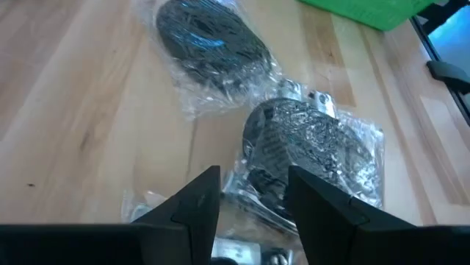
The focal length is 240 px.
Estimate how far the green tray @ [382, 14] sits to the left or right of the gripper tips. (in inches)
Roughly 6.0 inches to the right for the green tray @ [382, 14].
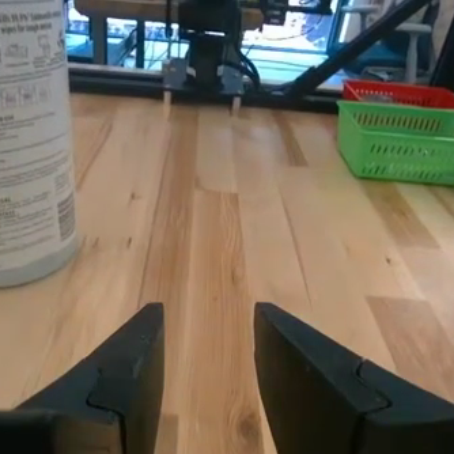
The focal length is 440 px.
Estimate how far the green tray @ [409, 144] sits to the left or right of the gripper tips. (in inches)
Roughly 9.2 inches to the right for the green tray @ [409, 144].
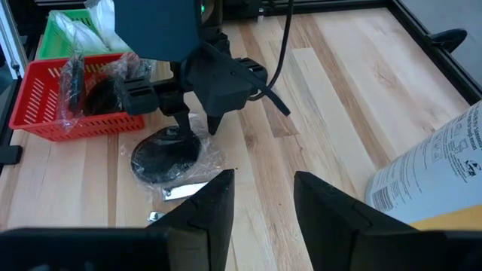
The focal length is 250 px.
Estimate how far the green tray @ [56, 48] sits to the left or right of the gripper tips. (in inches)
Roughly 11.7 inches to the left for the green tray @ [56, 48].
